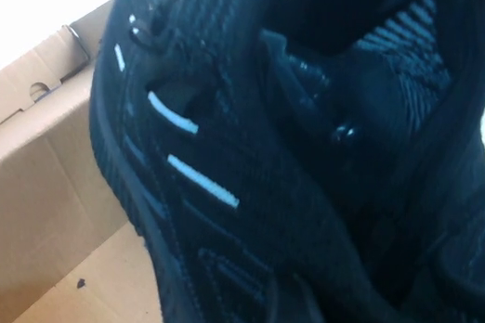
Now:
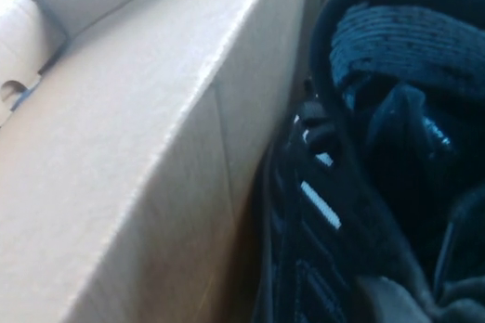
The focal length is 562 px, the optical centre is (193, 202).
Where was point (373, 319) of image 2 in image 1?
on the gripper
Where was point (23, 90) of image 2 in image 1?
[46, 89]
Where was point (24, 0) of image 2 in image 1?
[63, 30]
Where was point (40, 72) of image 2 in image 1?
[61, 80]
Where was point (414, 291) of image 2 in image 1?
on the gripper
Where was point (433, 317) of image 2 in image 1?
on the gripper
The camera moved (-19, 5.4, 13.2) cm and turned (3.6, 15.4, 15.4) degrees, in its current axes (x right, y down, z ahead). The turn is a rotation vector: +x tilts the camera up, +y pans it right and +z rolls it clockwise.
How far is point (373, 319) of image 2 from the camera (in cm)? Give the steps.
Match in image 1: it moves with the camera, so can't triangulate
Estimated depth ≈ 9.0 cm
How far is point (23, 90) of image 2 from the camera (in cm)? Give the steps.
Match in image 1: (46, 89)
Lens distortion: small
With the camera's turn undone = (46, 89) rotated by (-3.6, -15.4, -15.4) degrees = (-152, 183)
Disparity in x = -152 - 23 = -175 px
Pixels from centre = -152 - 193 = -345 px
Depth = (focal length × move right - pixels from centre × move ahead) / disparity = (562 × (-19) - (-345) × 13.2) / (-175) = (-10678 - (-4554)) / (-175) = -6124 / (-175) = 35.0 cm
